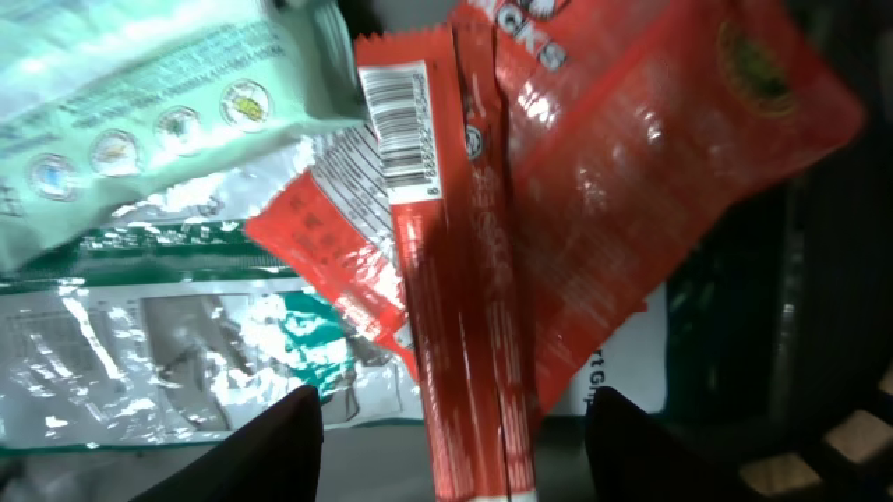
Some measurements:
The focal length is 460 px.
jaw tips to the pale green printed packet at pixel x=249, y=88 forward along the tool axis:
5.1 cm
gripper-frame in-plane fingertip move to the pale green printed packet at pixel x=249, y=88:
left by 5.1 cm / up by 5.9 cm
